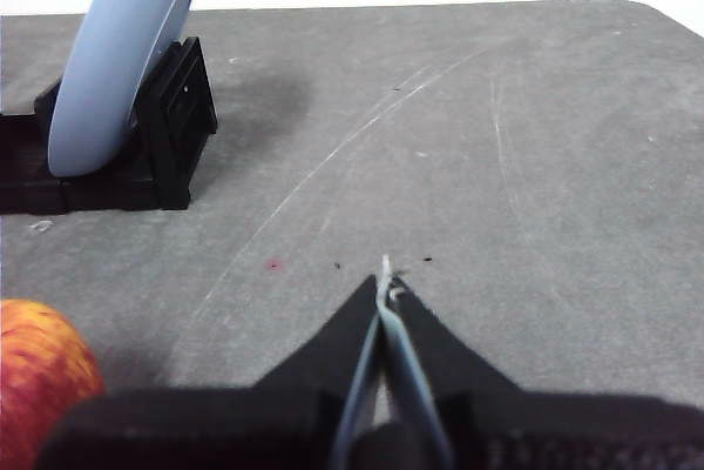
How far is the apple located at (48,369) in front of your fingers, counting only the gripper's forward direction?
34mm
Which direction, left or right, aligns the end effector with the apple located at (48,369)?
left
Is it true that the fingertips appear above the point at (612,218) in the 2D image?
no
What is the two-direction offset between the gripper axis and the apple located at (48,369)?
117mm left and 54mm down
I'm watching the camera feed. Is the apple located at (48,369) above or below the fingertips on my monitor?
below
